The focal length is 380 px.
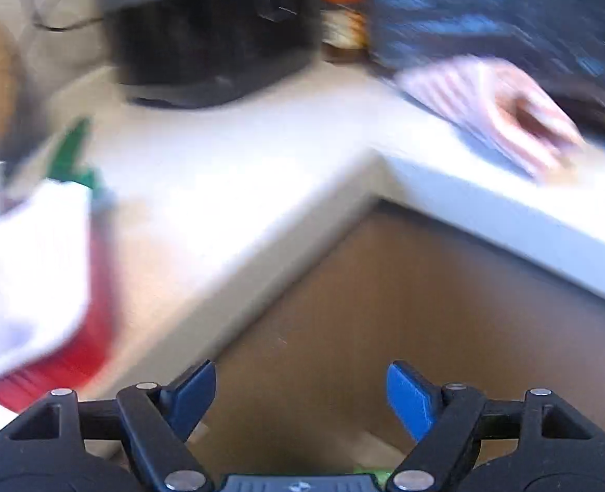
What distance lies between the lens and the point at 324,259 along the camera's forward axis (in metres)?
0.38

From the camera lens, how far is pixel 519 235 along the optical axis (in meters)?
0.30

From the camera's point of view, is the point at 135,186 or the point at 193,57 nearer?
the point at 135,186

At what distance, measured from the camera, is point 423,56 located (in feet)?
1.35

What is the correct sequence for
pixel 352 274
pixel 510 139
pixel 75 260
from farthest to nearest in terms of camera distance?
pixel 352 274
pixel 510 139
pixel 75 260

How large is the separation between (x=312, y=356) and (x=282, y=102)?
319 millimetres

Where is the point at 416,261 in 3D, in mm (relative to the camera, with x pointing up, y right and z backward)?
(-17, 131, -435)

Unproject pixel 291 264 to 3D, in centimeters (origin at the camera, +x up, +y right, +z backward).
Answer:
(-1.5, -0.9, -32.0)

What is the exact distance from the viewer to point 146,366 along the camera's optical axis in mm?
231

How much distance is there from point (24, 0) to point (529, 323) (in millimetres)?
924

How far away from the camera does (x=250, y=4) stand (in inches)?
16.66

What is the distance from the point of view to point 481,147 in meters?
0.35

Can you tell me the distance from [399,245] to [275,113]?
0.22 metres

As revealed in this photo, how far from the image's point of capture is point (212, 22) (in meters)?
0.42

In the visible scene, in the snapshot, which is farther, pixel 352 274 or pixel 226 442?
pixel 352 274

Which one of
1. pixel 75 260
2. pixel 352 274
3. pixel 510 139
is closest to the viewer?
pixel 75 260

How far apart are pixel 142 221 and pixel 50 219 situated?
0.09 meters

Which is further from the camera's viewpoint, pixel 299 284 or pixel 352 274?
pixel 352 274

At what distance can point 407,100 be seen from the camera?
17.34 inches

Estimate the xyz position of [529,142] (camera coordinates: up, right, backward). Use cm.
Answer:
(9.4, 19.8, -29.1)

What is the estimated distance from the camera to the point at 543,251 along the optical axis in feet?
0.96

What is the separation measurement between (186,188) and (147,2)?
28.7 centimetres

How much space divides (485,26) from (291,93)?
0.27 m
